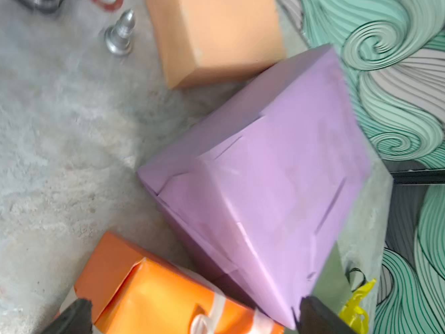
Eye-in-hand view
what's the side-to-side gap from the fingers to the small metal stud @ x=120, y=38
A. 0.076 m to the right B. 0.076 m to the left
B
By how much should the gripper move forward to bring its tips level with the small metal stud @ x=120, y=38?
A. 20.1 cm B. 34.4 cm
A
